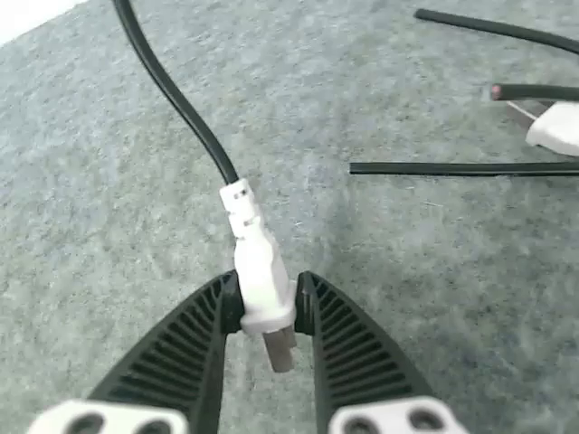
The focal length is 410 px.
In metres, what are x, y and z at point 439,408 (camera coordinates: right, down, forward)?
(0.026, 0.035, 0.075)

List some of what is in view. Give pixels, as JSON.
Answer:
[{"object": "black cord", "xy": [173, 90]}]

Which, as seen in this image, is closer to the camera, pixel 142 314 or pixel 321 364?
pixel 321 364

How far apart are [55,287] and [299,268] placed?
0.127m

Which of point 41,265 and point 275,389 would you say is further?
point 41,265

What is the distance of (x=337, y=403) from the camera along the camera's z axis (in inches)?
3.22

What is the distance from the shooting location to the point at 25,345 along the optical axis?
0.631 feet

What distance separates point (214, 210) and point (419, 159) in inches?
3.68

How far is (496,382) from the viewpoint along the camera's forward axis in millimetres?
125

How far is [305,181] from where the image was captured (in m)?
0.180

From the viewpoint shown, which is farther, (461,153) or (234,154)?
(234,154)

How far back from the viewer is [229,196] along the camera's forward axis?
11.9 cm

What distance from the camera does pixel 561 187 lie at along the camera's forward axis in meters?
0.143

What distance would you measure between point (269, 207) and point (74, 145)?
0.144 meters

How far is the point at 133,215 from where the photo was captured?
0.675 feet

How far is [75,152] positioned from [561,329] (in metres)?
0.254

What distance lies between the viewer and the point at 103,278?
0.194m

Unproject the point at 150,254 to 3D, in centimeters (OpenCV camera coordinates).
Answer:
(-6.9, 1.7, 19.1)
